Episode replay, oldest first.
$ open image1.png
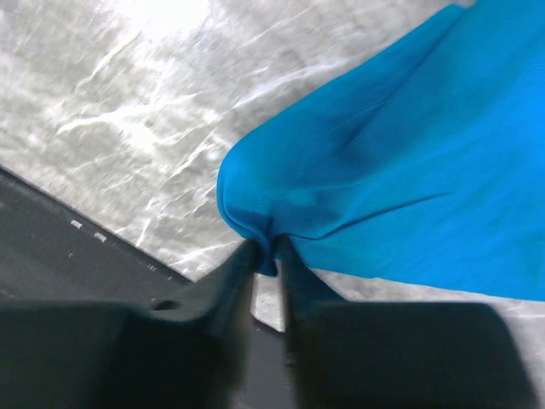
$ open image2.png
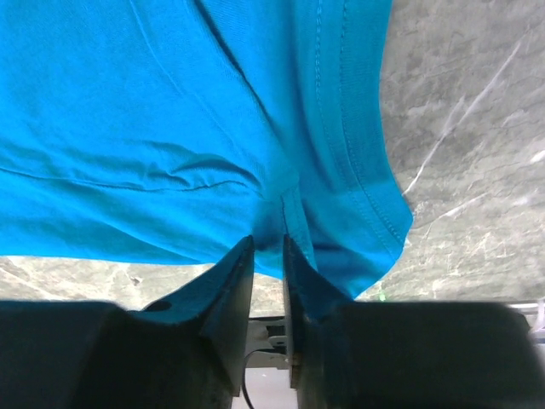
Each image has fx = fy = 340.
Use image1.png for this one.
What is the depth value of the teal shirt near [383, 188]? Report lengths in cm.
12.9 centimetres, roughly.
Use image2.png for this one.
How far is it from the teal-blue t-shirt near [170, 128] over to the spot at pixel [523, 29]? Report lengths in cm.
That's roughly 12.8 centimetres.
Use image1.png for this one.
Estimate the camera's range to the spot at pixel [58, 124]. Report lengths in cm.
12.0 centimetres or so.
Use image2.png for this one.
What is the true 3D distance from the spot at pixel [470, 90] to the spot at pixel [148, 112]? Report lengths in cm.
roughly 12.2 centimetres
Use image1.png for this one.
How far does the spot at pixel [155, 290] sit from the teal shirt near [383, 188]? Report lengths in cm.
It comes to 11.9 centimetres.
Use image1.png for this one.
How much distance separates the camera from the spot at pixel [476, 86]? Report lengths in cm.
Maybe 10.7 centimetres.
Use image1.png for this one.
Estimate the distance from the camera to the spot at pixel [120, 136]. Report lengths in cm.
About 12.3 centimetres.
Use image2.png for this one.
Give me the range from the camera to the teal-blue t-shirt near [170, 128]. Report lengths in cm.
It's roughly 13.7 centimetres from the lens.
